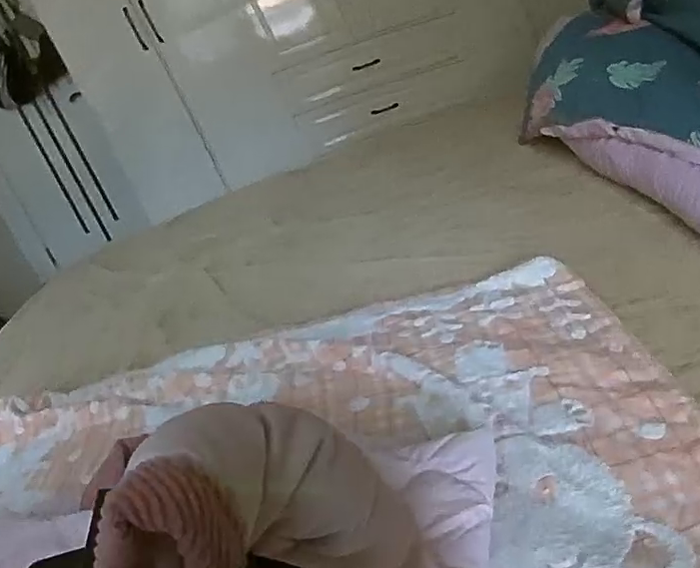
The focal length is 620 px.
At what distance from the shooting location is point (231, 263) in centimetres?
122.6

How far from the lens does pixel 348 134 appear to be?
105.55 inches

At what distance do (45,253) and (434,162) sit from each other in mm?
2799

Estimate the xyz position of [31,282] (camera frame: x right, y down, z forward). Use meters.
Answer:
(-1.888, -0.042, 3.318)

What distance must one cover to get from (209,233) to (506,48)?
5.890 ft

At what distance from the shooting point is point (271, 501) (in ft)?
0.34

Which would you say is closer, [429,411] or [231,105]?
[429,411]

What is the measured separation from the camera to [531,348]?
633mm

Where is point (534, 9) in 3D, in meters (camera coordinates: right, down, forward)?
(0.908, -1.229, 2.511)

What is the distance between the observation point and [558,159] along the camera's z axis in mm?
1150

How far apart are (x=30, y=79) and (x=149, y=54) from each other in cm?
91.8

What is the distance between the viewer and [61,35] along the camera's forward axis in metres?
2.35

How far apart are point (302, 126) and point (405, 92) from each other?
0.49 m

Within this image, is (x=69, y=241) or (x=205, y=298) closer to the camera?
(x=205, y=298)

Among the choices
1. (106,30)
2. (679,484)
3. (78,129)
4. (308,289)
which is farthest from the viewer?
(78,129)

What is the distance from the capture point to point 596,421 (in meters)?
0.51

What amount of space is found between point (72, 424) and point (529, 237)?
0.72 meters

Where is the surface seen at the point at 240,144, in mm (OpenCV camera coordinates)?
(-464, -625, 2654)

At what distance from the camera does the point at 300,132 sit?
2.66 meters

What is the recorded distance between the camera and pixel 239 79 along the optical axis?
2.54 m

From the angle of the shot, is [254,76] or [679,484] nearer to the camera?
[679,484]

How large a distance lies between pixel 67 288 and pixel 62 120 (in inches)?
76.19

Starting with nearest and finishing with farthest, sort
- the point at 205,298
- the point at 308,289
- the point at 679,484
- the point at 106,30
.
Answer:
the point at 679,484
the point at 308,289
the point at 205,298
the point at 106,30
